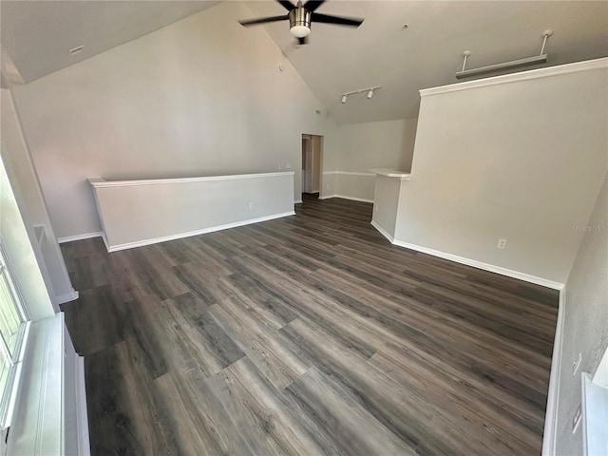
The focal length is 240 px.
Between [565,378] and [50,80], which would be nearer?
[565,378]

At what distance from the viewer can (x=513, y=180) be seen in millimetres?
2850

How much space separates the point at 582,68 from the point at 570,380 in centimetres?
287

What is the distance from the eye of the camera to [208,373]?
1655mm

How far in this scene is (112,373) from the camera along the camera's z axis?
5.36ft

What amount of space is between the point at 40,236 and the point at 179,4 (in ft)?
11.4

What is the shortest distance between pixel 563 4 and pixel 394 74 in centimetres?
248

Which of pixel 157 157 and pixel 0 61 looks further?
pixel 157 157

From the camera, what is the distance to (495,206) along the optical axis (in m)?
3.01

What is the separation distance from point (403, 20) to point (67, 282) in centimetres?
546

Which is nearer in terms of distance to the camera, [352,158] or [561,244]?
[561,244]

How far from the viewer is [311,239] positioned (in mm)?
4230

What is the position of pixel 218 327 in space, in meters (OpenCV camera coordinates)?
(-0.74, 0.86, 2.09)

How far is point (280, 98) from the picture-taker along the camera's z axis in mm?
6152

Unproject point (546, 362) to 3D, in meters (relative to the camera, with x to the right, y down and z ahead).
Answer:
(1.81, 1.00, 1.79)

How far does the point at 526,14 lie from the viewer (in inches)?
117

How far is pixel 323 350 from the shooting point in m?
1.87

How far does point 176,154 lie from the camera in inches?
187

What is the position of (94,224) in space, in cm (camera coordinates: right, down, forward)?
(-366, -6, 419)

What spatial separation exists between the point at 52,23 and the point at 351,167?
692cm

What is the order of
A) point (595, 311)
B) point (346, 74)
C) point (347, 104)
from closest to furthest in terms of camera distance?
point (595, 311)
point (346, 74)
point (347, 104)

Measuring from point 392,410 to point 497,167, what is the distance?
298cm

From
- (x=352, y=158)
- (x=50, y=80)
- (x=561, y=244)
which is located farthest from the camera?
(x=352, y=158)
